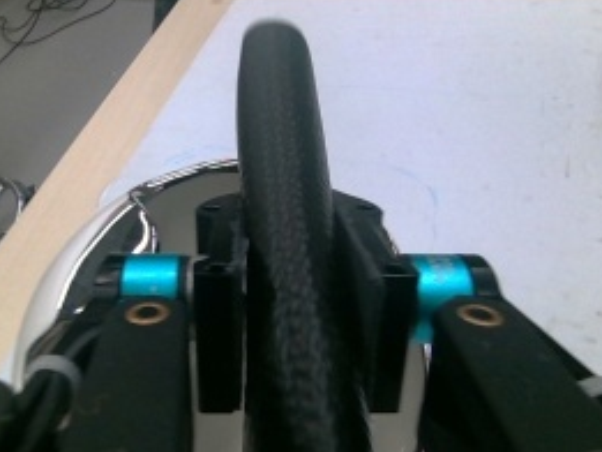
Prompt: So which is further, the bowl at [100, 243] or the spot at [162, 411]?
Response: The bowl at [100, 243]

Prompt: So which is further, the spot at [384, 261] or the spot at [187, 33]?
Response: The spot at [187, 33]

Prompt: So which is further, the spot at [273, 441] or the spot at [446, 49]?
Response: The spot at [446, 49]

